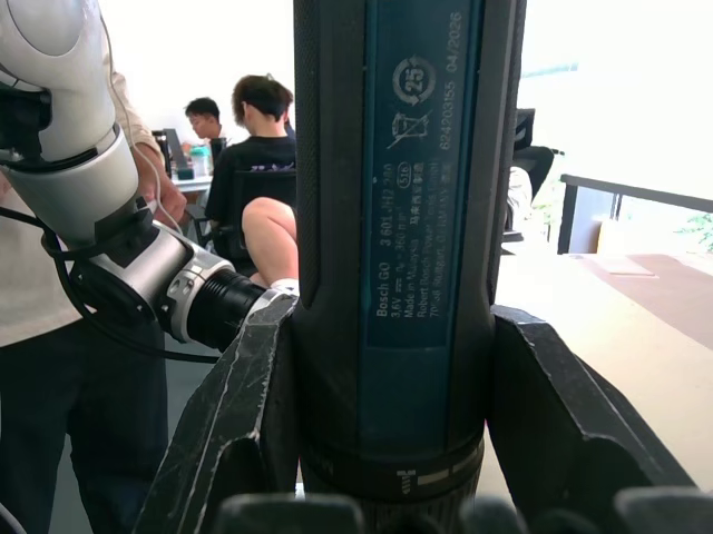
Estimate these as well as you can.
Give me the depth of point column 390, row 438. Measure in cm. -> About 7.5 centimeters.
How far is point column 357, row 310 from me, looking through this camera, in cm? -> About 6.9 centimeters.
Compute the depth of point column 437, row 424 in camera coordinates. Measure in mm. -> About 75 millimeters.
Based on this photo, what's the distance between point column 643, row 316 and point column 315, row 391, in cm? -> About 52.3 centimeters.
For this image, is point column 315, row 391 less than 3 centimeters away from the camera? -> Nope.
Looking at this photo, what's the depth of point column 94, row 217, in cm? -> About 26.8 centimeters.
